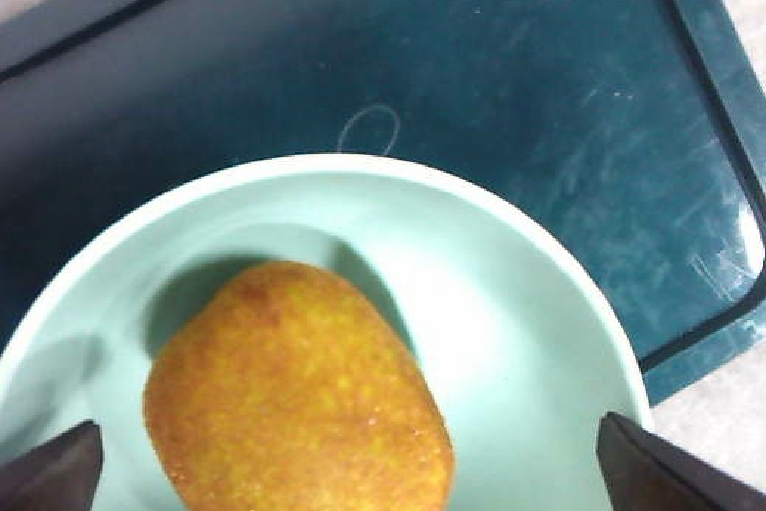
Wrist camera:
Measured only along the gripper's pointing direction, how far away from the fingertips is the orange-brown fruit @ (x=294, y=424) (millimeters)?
9 millimeters.
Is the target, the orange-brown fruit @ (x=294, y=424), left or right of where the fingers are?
Left.
